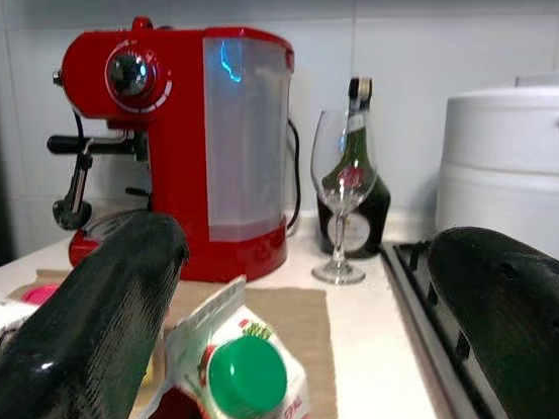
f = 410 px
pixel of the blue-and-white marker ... not in the image
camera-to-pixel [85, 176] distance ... 483 mm
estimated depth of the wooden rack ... not visible
